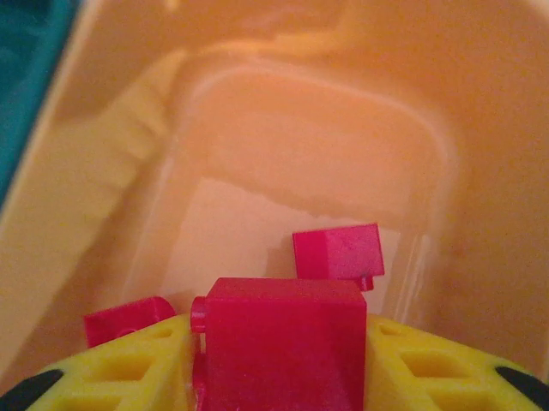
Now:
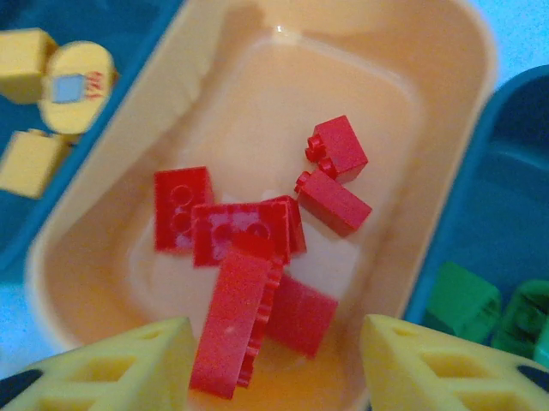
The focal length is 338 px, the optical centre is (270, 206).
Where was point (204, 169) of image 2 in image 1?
[152, 300]
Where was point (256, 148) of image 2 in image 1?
[226, 238]
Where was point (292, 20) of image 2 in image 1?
[247, 41]
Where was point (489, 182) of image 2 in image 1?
out of view
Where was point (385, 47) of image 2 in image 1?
[389, 64]
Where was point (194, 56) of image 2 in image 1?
[105, 136]
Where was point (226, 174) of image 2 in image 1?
[188, 282]
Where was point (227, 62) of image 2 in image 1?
[165, 117]
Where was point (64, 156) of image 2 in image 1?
out of view
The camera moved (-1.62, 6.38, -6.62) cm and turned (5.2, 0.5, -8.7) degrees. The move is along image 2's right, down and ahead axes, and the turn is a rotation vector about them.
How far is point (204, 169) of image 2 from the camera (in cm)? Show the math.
Same point in image 1: (152, 300)
Lens distortion: small
Corrected for the turn = (152, 300) rotated by (-5.2, -0.5, 8.7) degrees = (130, 314)
Shift in y = 314 - 169 = 145 px
Pixels from centre = 314 - 206 = 108 px
Depth = (focal length * move down - pixels from centre * move ahead) / shift = (338 * 6.38 - 108 * (-6.62)) / 145 = (2156.44 - (-714.96)) / 145 = 2871.4 / 145 = 19.8 cm
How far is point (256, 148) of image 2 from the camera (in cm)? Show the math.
Same point in image 1: (226, 238)
Lens distortion: small
Corrected for the turn = (226, 238) rotated by (-5.2, -0.5, 8.7) degrees = (216, 262)
Shift in y = 262 - 148 = 114 px
Pixels from centre = 262 - 206 = 56 px
Depth = (focal length * move down - pixels from centre * move ahead) / shift = (338 * 6.38 - 56 * (-6.62)) / 114 = (2156.44 - (-370.72)) / 114 = 2527.16 / 114 = 22.2 cm
